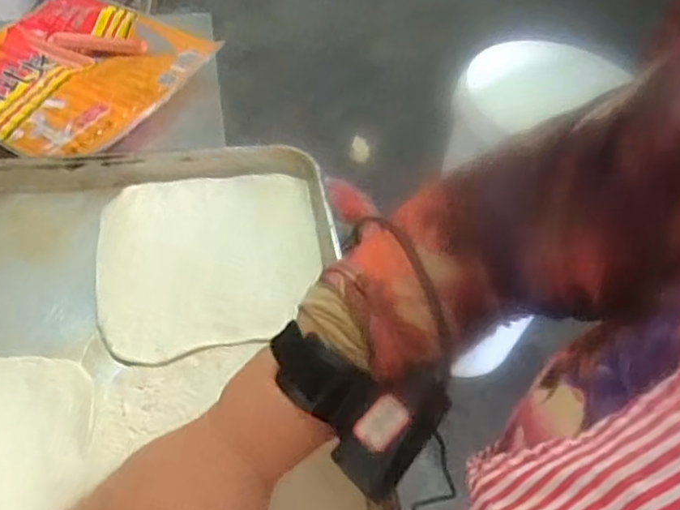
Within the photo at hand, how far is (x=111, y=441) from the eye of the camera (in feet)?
1.447

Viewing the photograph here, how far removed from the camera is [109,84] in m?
0.747

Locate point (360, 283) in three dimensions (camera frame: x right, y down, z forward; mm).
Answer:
(11, 16, 368)

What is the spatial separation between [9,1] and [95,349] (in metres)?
1.267

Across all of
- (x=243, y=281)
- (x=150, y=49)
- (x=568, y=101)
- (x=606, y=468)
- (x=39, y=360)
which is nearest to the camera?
(x=606, y=468)

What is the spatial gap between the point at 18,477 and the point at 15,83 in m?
0.507

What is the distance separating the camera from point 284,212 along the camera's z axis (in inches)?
23.29

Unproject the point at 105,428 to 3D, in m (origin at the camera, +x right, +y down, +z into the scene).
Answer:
(-0.166, 0.122, 0.448)

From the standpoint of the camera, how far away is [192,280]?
0.535m

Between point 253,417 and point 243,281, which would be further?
point 243,281

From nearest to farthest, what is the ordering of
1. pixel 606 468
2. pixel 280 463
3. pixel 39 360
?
pixel 606 468, pixel 280 463, pixel 39 360

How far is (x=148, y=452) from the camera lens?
0.383m

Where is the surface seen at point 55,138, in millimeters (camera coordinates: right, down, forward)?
(-317, -130, 685)

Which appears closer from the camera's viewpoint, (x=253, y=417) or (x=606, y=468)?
(x=606, y=468)

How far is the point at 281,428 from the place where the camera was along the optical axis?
1.177 feet

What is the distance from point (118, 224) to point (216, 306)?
0.130 metres

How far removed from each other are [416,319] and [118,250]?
0.305m

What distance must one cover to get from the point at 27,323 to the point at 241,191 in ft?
0.715

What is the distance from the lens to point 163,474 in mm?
360

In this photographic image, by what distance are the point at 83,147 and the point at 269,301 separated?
0.319 metres

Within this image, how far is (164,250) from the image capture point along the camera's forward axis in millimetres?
555

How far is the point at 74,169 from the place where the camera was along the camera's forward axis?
0.583 meters
